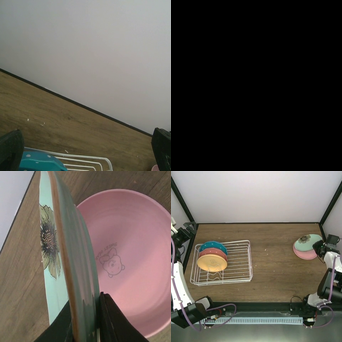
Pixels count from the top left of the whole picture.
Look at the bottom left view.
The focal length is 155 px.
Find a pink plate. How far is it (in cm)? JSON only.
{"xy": [140, 262], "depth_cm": 20.2}
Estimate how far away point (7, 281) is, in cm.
43.8
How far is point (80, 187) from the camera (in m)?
0.277
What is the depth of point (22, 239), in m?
0.395
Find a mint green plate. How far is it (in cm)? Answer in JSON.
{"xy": [68, 251], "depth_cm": 6.7}
